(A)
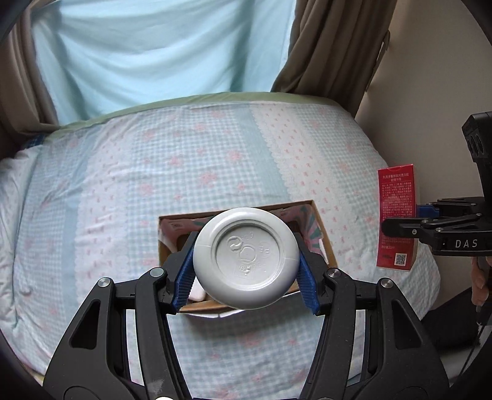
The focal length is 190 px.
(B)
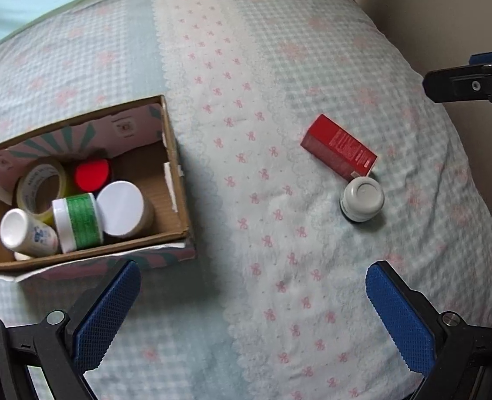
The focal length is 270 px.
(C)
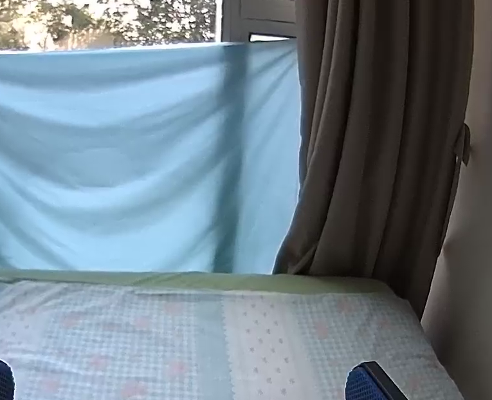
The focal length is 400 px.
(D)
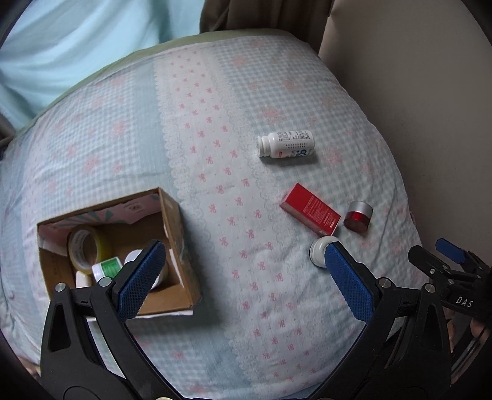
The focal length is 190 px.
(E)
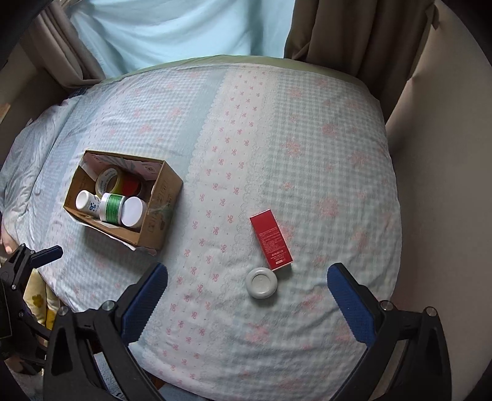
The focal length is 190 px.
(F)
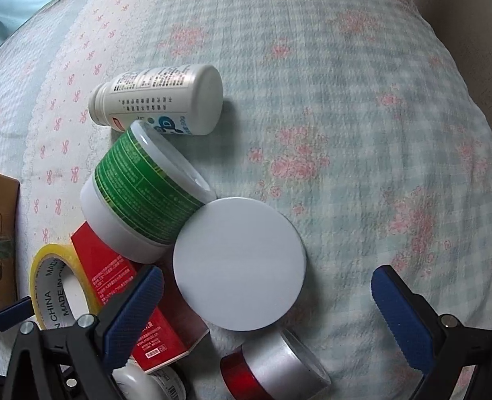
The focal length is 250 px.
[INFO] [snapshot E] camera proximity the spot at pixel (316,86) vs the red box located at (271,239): red box located at (271,239)
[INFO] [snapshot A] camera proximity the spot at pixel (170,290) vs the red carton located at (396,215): spot at pixel (170,290)
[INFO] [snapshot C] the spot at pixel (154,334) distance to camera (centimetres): 84.3
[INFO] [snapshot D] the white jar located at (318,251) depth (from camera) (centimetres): 28.3
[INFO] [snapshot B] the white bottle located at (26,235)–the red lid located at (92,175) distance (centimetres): 12.4
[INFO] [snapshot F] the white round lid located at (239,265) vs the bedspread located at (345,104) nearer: white round lid
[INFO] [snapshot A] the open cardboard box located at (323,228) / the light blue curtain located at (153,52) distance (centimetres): 93.2
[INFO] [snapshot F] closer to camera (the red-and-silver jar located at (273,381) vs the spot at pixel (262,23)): red-and-silver jar located at (273,381)
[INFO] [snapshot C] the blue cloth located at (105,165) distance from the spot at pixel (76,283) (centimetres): 37.1
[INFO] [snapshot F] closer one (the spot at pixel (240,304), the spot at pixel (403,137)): spot at pixel (240,304)
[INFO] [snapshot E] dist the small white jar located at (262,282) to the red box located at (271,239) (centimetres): 7.7
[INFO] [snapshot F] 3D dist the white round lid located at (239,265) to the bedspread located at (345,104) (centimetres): 13.5
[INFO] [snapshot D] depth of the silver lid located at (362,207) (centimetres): 30.3
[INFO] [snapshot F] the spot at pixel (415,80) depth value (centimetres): 15.7
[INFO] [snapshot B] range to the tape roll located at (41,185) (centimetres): 33.6
